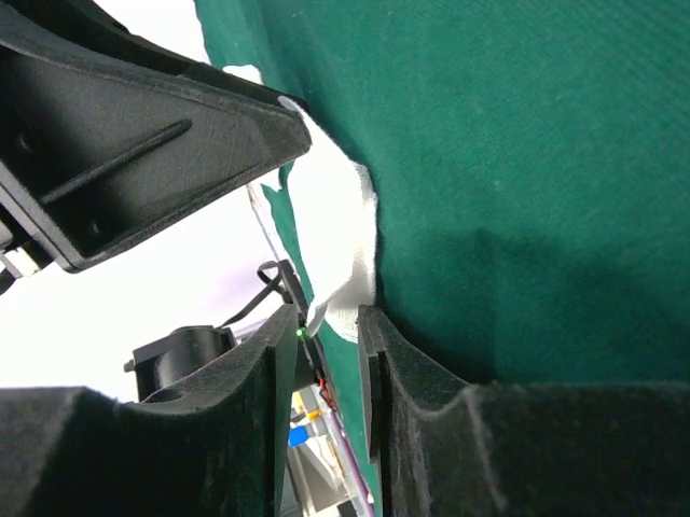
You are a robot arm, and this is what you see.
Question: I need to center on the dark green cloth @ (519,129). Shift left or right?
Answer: Right

